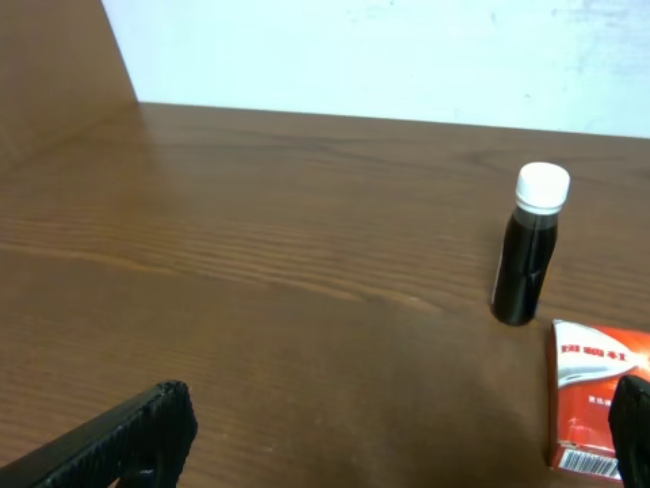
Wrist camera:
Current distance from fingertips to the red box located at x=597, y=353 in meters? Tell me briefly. Looks like 0.205 meters.
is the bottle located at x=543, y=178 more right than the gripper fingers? Yes.
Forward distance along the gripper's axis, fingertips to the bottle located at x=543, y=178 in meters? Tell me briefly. Around 0.174 meters to go.
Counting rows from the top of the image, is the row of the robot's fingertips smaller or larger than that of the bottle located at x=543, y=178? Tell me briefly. The row number is larger for the robot's fingertips.
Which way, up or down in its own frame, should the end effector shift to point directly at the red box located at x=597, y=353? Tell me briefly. Move the gripper down.
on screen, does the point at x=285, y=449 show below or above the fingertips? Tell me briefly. The point at x=285, y=449 appears below the fingertips in the image.
